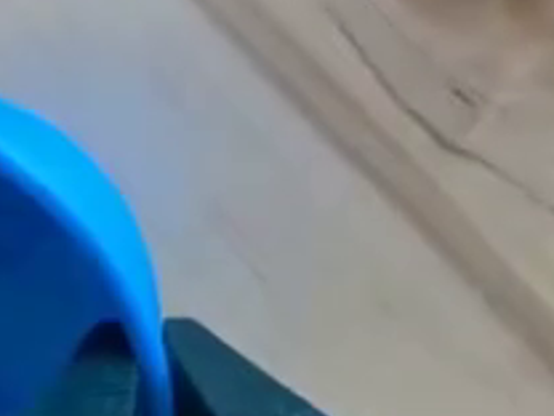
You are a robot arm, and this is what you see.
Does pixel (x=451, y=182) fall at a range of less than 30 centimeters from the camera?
Yes.

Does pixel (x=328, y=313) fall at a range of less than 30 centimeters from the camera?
Yes.

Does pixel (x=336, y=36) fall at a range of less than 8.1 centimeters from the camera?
No.

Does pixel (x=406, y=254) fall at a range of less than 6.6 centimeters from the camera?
No.

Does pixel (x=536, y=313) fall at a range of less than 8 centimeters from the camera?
No.

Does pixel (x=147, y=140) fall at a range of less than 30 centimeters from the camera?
Yes.

